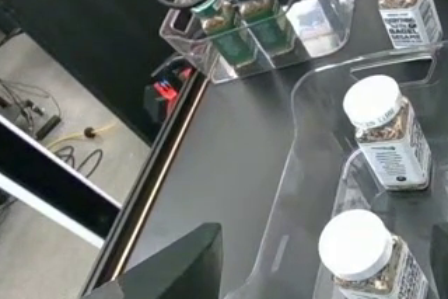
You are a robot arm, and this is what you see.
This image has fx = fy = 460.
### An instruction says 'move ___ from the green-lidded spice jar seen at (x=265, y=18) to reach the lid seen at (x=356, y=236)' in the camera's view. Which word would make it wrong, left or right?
Left

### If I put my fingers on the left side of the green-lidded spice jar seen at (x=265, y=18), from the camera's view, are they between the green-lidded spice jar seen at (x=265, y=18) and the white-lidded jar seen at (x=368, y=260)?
No

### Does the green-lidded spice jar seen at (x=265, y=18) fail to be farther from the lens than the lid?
No

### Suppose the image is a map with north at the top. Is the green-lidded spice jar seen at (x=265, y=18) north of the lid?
Yes

